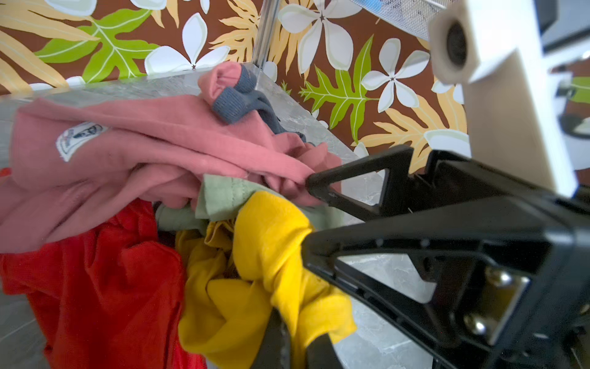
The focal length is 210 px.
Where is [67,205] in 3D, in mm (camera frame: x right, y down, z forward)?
(-171, 16, 156)

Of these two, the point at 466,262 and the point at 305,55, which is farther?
the point at 305,55

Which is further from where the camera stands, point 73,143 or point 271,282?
point 73,143

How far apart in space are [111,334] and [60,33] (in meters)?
0.442

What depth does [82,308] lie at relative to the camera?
5.83 inches

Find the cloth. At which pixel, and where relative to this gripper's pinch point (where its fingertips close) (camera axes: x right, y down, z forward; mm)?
(268, 243), offset (-10, -26, -4)

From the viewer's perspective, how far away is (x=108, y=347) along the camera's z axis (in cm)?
14.0

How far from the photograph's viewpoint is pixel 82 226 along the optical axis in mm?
159

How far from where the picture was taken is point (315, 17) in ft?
1.760

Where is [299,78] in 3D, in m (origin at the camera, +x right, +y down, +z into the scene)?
(0.018, -0.301, 0.641)

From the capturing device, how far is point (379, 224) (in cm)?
8.0

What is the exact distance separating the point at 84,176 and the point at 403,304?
207 millimetres

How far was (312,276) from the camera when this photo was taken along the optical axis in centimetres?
8.8

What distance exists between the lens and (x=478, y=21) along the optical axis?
0.080m

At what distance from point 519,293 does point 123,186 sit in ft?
0.696

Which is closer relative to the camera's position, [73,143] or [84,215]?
[73,143]

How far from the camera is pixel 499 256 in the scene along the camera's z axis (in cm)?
6.5

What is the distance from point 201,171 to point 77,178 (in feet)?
0.323
